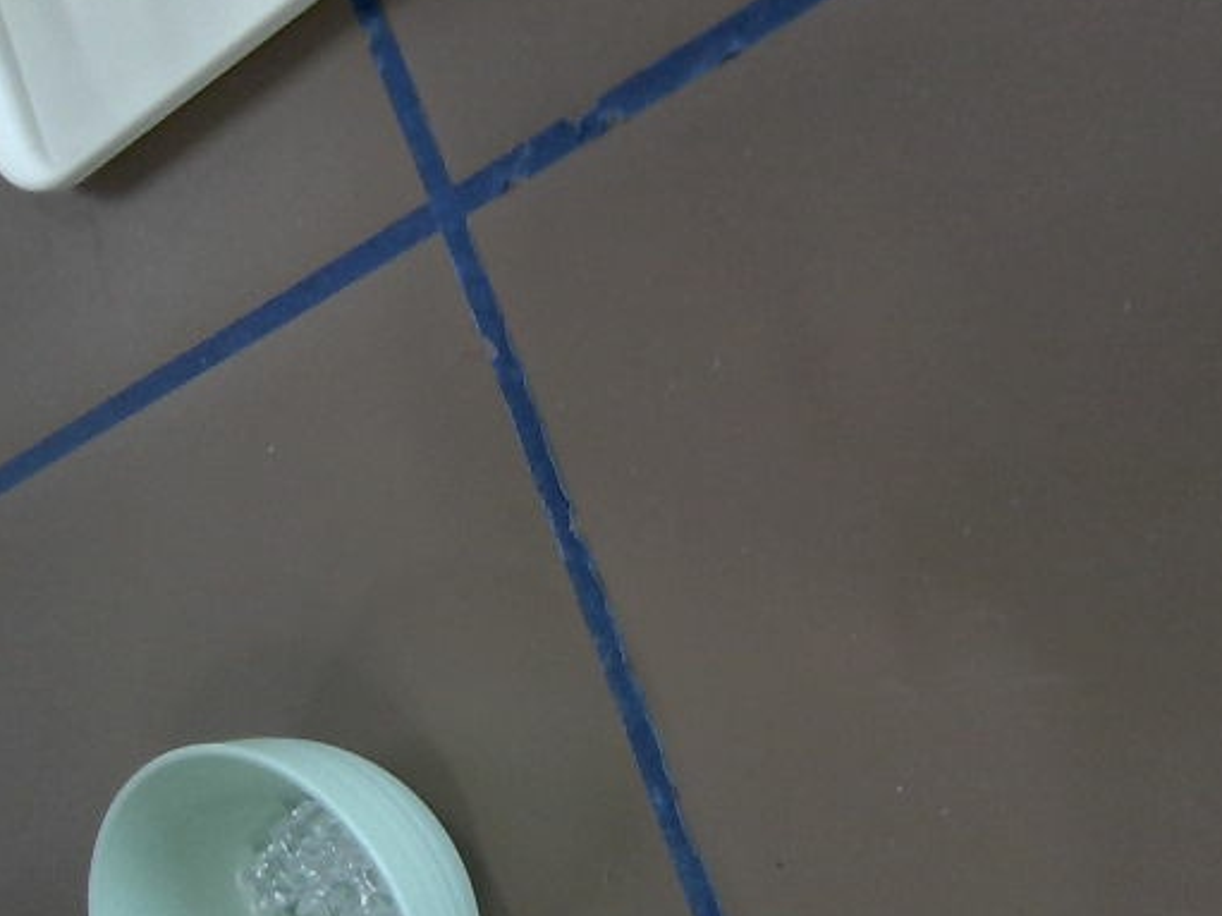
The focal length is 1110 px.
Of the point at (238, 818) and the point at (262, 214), the point at (262, 214) is lower.
